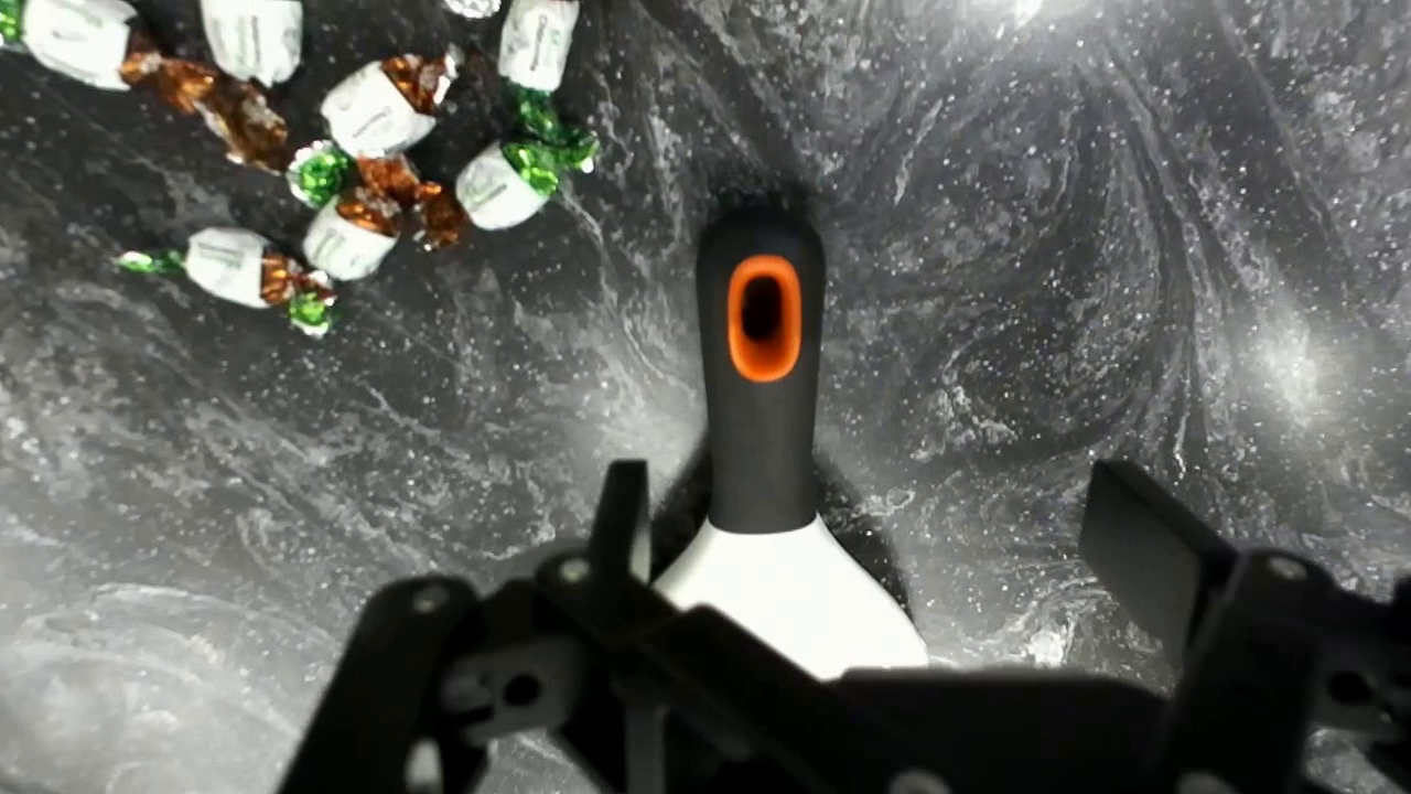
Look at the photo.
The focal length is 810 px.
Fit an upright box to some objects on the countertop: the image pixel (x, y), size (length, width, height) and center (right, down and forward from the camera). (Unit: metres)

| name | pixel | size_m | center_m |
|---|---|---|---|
| wrapped candy | [385, 108] | [0.035, 0.020, 0.016] | [-0.077, -0.077, 0.207] |
| wrapped candy | [505, 185] | [0.038, 0.019, 0.016] | [-0.047, -0.061, 0.218] |
| wrapped candy | [351, 237] | [0.036, 0.029, 0.018] | [-0.086, -0.048, 0.223] |
| wrapped candy | [238, 266] | [0.053, 0.024, 0.017] | [-0.130, -0.038, 0.227] |

